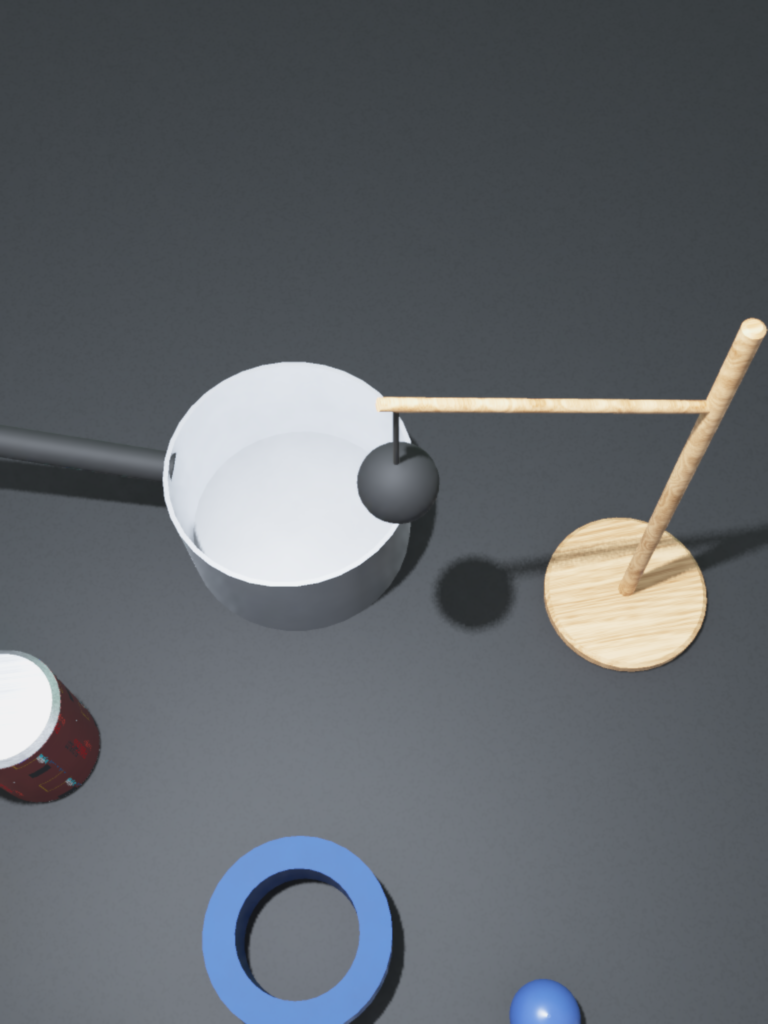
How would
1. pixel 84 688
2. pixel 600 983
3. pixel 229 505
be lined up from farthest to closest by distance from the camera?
pixel 229 505 → pixel 84 688 → pixel 600 983

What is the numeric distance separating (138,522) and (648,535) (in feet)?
1.243

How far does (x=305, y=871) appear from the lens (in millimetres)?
725

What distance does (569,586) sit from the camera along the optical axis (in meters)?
0.826

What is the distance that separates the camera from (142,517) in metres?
0.869

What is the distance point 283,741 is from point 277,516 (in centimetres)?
17.0

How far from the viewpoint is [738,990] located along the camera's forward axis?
0.725 metres

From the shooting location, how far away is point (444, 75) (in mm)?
1054

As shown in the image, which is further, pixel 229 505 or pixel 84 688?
pixel 229 505

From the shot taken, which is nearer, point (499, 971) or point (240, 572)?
point (499, 971)

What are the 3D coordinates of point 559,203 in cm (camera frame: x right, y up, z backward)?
(15.1, 26.5, -99.0)

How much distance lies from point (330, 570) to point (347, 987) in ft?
0.948

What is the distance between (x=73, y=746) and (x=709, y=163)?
71.6 cm

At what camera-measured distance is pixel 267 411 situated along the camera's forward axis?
2.824 ft

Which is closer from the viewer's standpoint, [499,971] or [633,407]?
[633,407]

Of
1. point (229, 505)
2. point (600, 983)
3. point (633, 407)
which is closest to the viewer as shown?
point (633, 407)

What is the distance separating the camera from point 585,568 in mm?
832

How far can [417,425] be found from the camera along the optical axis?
900 mm

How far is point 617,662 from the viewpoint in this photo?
2.634ft

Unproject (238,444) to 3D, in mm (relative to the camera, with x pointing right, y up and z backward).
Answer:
(-111, 52, -880)

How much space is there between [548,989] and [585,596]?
26.5cm

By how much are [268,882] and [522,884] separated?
0.545 feet

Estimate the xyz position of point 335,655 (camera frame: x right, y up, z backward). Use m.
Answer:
(-0.035, -0.102, -0.822)
